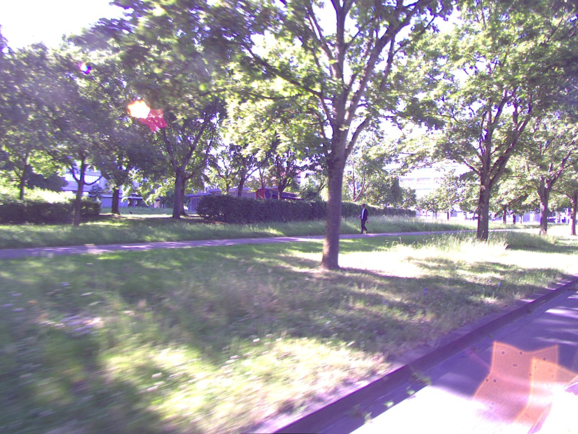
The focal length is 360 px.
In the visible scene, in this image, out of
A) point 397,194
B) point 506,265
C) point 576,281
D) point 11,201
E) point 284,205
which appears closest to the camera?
point 576,281

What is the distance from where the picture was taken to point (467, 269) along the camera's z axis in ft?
27.7

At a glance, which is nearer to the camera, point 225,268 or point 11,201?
point 225,268

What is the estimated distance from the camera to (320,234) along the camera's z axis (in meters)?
18.9

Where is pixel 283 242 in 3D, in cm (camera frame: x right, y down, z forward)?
(-21, 90, 1330)

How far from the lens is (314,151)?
323 inches

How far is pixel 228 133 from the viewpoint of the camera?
10262 millimetres

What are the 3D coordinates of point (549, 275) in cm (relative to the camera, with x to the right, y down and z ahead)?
(557, 119, 778)

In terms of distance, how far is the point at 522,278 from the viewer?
734 centimetres

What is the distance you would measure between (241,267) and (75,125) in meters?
12.2

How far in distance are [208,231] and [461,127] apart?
1022cm

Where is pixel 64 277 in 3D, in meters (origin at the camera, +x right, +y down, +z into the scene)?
(-3.53, 0.92, 5.60)

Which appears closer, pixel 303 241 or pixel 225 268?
pixel 225 268

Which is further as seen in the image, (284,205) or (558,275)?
(284,205)

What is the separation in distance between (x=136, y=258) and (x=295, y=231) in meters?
10.7

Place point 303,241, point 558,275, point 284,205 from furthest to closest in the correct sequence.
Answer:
1. point 284,205
2. point 303,241
3. point 558,275

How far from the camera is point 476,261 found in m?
9.95

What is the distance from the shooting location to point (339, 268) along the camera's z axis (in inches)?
313

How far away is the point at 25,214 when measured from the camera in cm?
2208

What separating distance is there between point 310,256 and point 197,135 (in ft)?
57.3

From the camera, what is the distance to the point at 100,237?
12260mm

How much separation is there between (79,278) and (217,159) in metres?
31.1

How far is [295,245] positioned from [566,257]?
8.41m
